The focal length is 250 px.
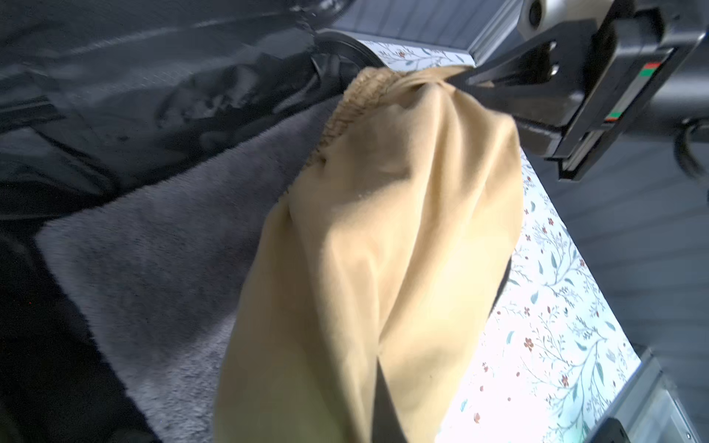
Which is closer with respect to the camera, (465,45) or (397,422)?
(397,422)

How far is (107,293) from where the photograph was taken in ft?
0.54

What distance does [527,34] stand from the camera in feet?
0.69

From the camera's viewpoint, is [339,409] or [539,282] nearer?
[339,409]

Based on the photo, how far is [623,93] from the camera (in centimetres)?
12.3

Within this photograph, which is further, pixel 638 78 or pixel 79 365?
pixel 79 365

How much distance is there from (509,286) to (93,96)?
524 mm

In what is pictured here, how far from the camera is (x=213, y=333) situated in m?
0.19

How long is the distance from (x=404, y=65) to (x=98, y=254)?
0.54 m

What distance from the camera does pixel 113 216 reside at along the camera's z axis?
7.07 inches

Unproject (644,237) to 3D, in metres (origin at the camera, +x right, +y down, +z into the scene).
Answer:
(0.553, 0.028, 0.471)

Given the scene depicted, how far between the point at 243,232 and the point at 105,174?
0.416ft

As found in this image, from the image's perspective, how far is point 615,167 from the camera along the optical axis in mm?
489

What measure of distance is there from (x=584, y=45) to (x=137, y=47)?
0.30m

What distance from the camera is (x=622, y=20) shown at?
0.11m

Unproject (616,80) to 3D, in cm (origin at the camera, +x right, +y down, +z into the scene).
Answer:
(12.6, -6.4, 11.9)

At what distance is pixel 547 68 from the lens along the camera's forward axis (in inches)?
5.81

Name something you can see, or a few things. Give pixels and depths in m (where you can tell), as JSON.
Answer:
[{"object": "folded grey cloth", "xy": [153, 268], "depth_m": 0.184}, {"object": "tan garment", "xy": [383, 230]}]
